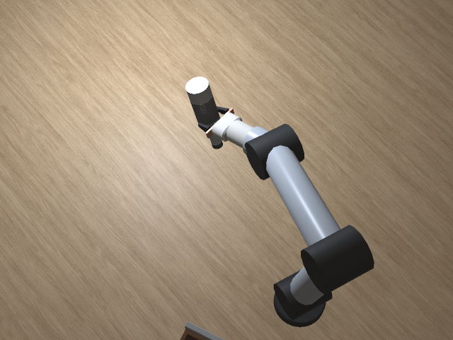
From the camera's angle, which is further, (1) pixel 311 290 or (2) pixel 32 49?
(2) pixel 32 49

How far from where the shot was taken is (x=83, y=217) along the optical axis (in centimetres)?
212.3

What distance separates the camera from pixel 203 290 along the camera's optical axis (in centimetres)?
203.7

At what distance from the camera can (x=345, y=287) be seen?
2045 mm

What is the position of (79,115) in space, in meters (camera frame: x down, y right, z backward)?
(-0.161, -0.432, -2.265)

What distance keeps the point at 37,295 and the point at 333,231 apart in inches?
34.11

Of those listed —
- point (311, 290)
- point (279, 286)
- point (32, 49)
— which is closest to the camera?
point (311, 290)

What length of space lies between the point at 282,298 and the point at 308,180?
353 millimetres

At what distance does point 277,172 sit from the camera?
1784 millimetres

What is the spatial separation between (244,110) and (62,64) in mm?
573

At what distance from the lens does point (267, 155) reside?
72.39 inches

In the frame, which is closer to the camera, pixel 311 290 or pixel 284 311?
pixel 311 290

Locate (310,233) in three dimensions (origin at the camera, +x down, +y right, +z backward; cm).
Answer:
(13.2, 17.5, -160.7)

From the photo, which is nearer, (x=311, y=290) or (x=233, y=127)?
(x=311, y=290)

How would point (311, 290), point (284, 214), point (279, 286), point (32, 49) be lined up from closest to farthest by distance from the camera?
1. point (311, 290)
2. point (279, 286)
3. point (284, 214)
4. point (32, 49)

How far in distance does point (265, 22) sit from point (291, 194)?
882 millimetres

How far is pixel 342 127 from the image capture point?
2.257m

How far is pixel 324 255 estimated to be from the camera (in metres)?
1.520

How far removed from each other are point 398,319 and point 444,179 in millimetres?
439

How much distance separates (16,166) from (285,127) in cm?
80.8

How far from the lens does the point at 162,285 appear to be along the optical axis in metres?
2.041

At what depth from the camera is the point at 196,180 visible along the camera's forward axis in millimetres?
2176

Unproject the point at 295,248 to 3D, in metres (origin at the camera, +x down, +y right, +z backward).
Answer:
(0.214, 0.187, -2.091)
